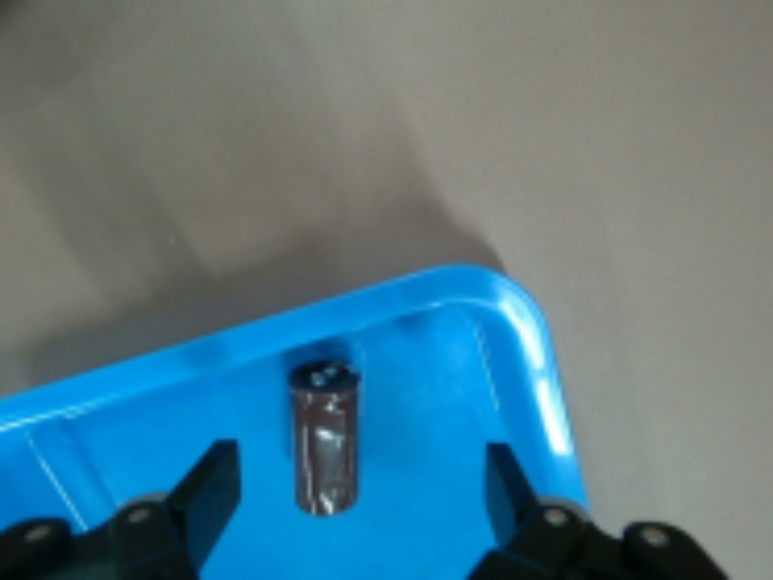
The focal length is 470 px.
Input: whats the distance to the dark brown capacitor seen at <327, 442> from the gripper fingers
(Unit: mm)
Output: 29mm
